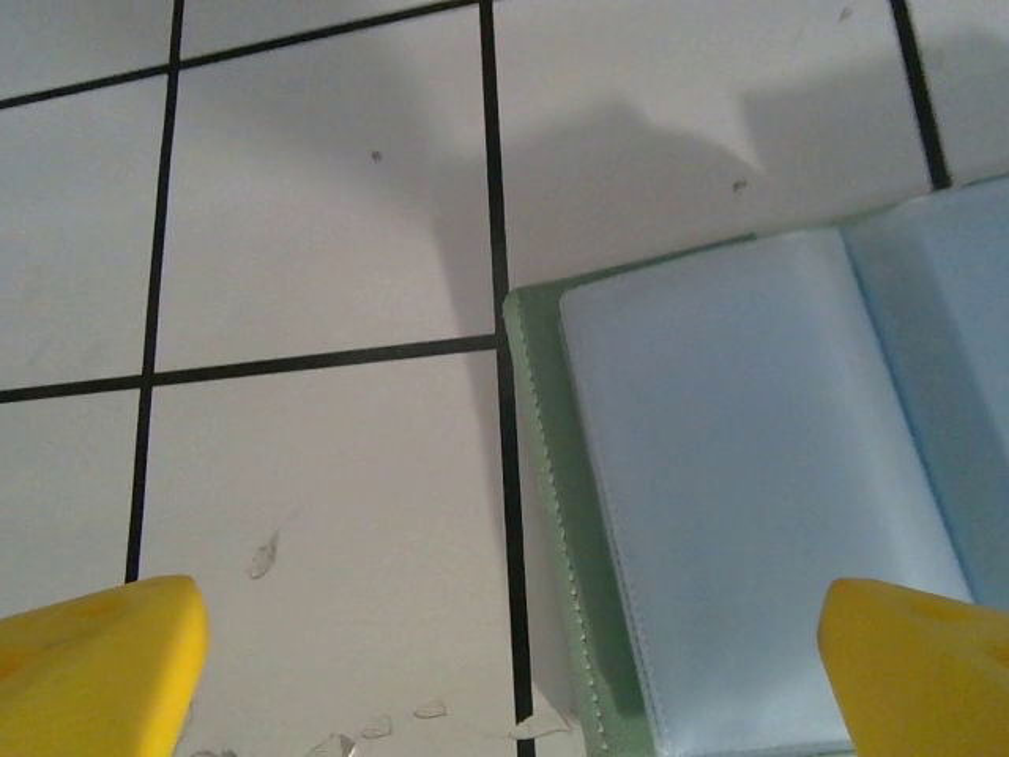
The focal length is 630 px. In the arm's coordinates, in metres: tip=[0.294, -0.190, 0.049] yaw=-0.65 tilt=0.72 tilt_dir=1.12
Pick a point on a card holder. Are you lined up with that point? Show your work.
Card holder: pixel (757, 505)
Spot straight below the gripper: (545, 586)
Gap right in the picture ≈ 0.045 m
Gap up in the picture ≈ 0.017 m
Picture right, in the arm's axes = (cos(yaw), sin(yaw)) = (cos(-0.65), sin(-0.65)) = (0.796, -0.605)
Picture up, in the arm's axes = (-sin(yaw), cos(yaw)) = (0.605, 0.796)
Move = gap right × picture right + gap up × picture up = 0.045 × (0.796, -0.605) + 0.017 × (0.605, 0.796) = (0.046, -0.014) m
Goal = tip + move = (0.294, -0.190) + (0.046, -0.014) = (0.340, -0.204) m
Length of the move = √(0.046² + (-0.014)²) = 0.048 m
Lined up (within 0.02 m)? 0.048 ≥ 0.02, so no
